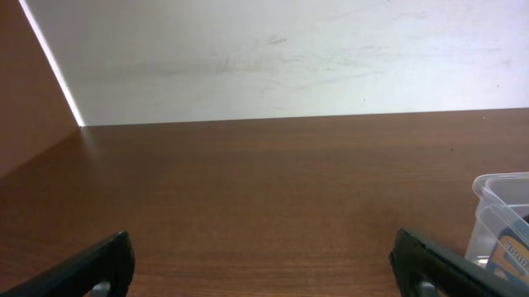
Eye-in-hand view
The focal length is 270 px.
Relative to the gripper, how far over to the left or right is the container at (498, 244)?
About 18.4cm right, I think.

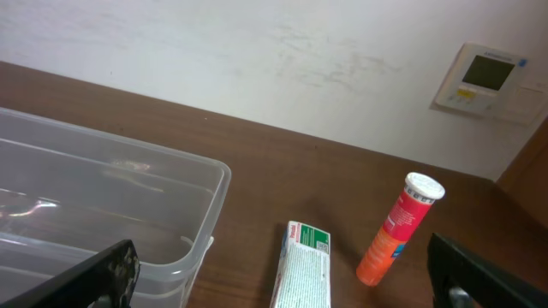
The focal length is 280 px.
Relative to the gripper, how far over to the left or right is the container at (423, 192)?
About 13.2cm right, I think.

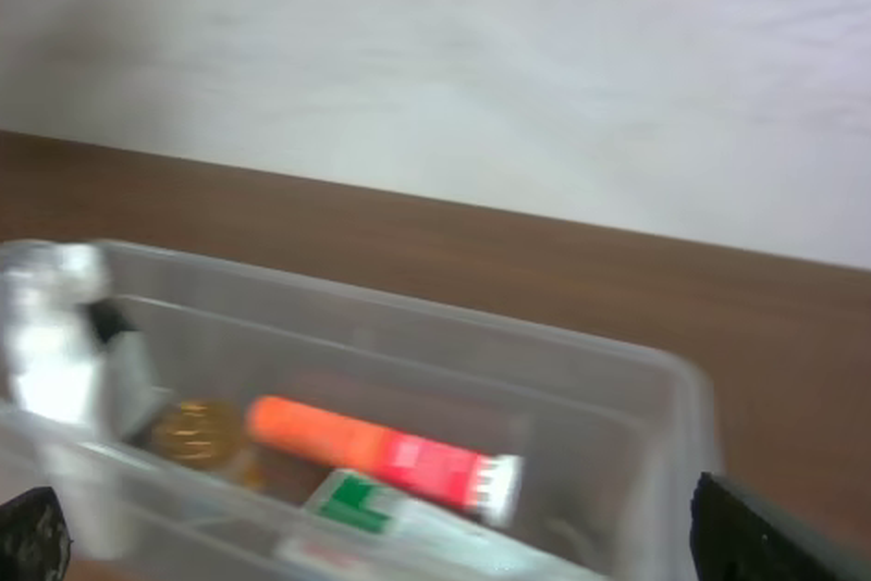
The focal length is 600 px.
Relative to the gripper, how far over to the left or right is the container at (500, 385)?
About 7.0cm right, I think.

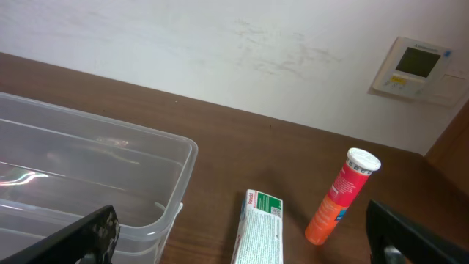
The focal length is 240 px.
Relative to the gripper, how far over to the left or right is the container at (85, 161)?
About 18.2cm left, I think.

